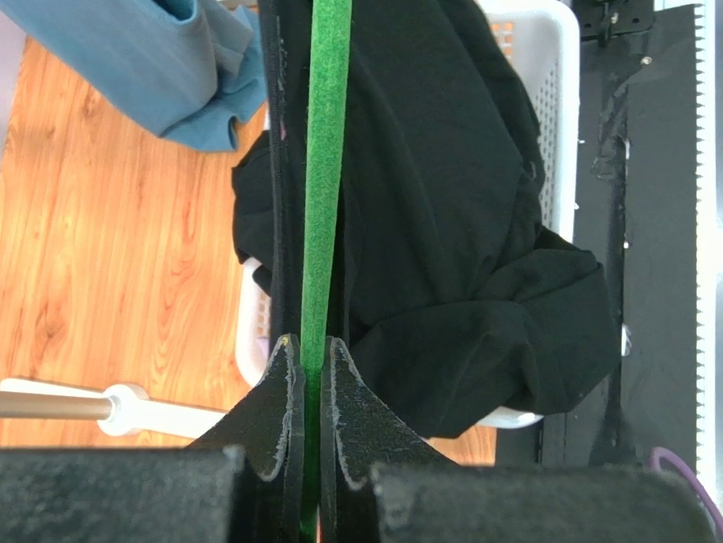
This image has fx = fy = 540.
The distance from the camera to the white basket seen at <547, 71> comes out to 47 cm.
The distance from the camera to the point at <565, 508> comes out to 3 cm.
The distance from the camera to the point at <166, 21> comes out to 38 cm.
The distance from the camera to the point at <659, 173> comes out to 50 cm.
The distance from the camera to the point at <446, 109> comes out to 39 cm.
The distance from the camera to the point at <678, 11> comes out to 52 cm.
Comparing the point at <255, 38> and the point at <647, 123>, the more distant object is the point at <255, 38>.
The distance of the white basket seen at <547, 71> from the point at <446, 109> is about 14 cm.
